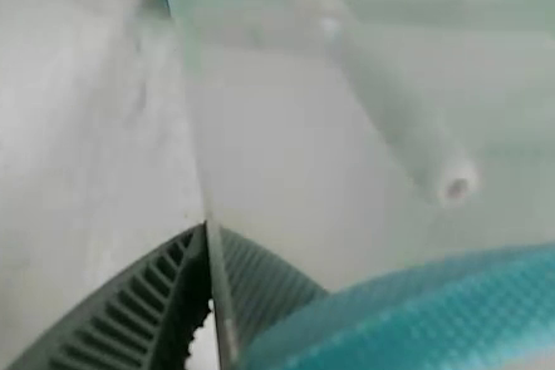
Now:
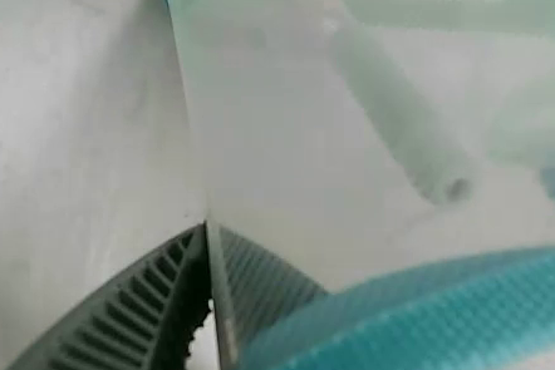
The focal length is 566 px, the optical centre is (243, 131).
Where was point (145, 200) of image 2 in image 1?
[144, 200]
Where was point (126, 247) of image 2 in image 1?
[125, 247]
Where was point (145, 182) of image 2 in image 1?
[144, 182]
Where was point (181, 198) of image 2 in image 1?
[181, 199]
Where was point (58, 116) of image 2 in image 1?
[58, 115]
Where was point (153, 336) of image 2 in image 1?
on the gripper
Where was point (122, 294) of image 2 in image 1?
on the gripper
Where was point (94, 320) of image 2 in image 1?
on the gripper
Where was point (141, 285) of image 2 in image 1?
on the gripper
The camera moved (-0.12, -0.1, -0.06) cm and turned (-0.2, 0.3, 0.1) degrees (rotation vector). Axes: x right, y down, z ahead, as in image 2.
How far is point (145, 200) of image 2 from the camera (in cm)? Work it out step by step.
In image 1: (144, 200)
Lens distortion: small
With the camera's turn undone = (144, 200) rotated by (0.2, -0.3, -0.1) degrees = (141, 198)
Disparity in x = 141 - 145 = -4 px, too small to triangulate
Estimated depth ≈ 26.4 cm
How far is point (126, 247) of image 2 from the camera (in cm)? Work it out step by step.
In image 1: (125, 247)
Lens distortion: small
With the camera's turn undone = (125, 247) rotated by (0.2, -0.3, -0.1) degrees = (122, 245)
Disparity in x = 122 - 126 = -4 px, too small to triangulate
Estimated depth ≈ 26.9 cm
